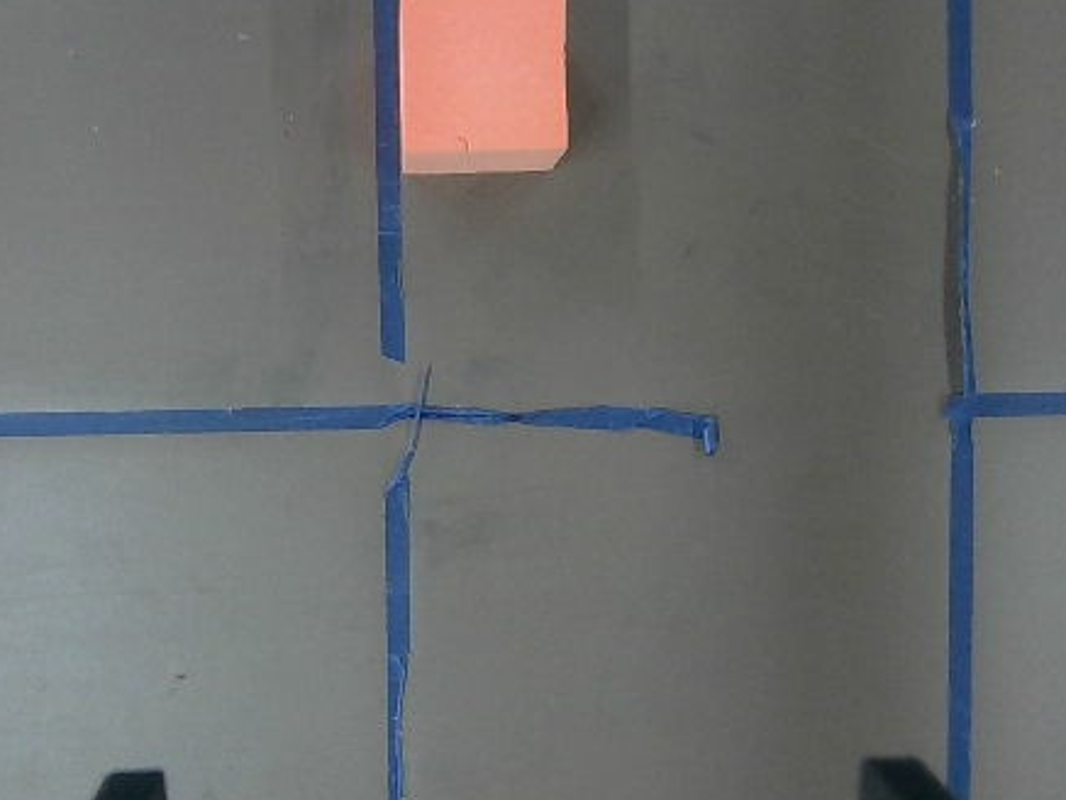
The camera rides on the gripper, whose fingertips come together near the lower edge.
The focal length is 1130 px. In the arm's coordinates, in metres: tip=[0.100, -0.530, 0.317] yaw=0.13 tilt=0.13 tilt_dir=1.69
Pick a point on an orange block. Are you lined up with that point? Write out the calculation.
Orange block: pixel (484, 93)
Spot straight below the gripper: (458, 537)
Gap right in the picture ≈ 0.012 m
Gap up in the picture ≈ 0.169 m
Picture right, in the arm's axes = (cos(yaw), sin(yaw)) = (cos(0.13), sin(0.13)) = (0.992, 0.130)
Picture up, in the arm's axes = (-sin(yaw), cos(yaw)) = (-0.130, 0.992)
Move = gap right × picture right + gap up × picture up = 0.012 × (0.992, 0.130) + 0.169 × (-0.130, 0.992) = (-0.010, 0.169) m
New position = tip + move = (0.100, -0.530) + (-0.010, 0.169) = (0.090, -0.361) m
Length of the move = √((-0.010)² + 0.169²) = 0.169 m
Lined up (within 0.02 m)? 0.169 ≥ 0.02, so no
